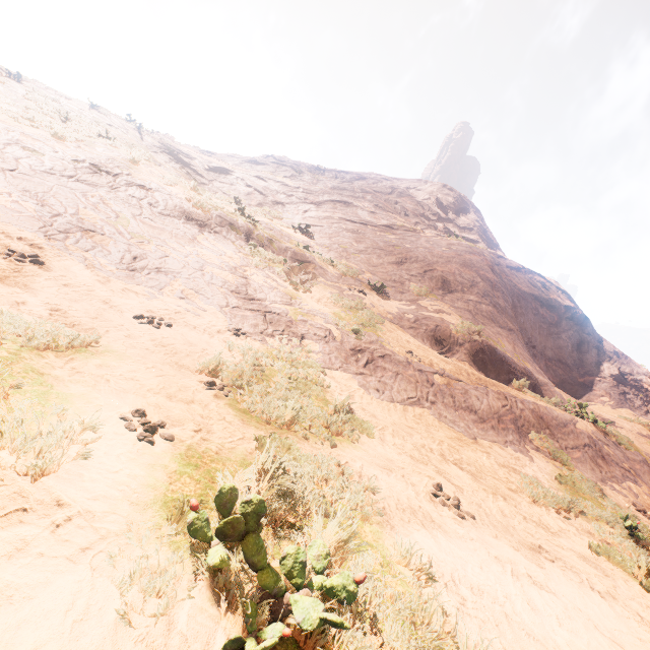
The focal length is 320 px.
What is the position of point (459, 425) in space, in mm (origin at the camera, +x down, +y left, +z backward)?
(2376, -3196, -7719)

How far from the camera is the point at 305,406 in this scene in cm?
507

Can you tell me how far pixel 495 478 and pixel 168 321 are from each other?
6.90 metres

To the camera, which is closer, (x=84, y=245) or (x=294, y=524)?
(x=294, y=524)

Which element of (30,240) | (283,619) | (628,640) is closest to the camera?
(283,619)

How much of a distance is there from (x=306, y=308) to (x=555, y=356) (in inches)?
681

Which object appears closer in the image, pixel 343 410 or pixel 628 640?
pixel 628 640

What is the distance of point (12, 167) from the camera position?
8.63m

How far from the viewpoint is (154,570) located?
1.77 metres

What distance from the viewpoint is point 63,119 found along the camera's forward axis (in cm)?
1459

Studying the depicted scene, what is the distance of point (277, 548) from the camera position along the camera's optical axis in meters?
2.28

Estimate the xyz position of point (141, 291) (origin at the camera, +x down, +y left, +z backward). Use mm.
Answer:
(-730, 4056, -7191)

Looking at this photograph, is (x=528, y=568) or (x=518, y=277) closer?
(x=528, y=568)

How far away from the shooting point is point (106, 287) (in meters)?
6.67

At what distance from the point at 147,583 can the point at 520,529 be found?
4824 millimetres

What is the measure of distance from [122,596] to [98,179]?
11873mm

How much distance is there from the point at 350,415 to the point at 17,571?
4502 mm

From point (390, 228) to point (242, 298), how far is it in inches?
678

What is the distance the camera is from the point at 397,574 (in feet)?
8.31

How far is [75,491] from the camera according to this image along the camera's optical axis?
6.82ft

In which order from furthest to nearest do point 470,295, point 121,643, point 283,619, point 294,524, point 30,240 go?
1. point 470,295
2. point 30,240
3. point 294,524
4. point 283,619
5. point 121,643

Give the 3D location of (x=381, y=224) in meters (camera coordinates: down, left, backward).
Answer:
(-7.17, -4.04, -23.30)

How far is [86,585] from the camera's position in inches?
61.3
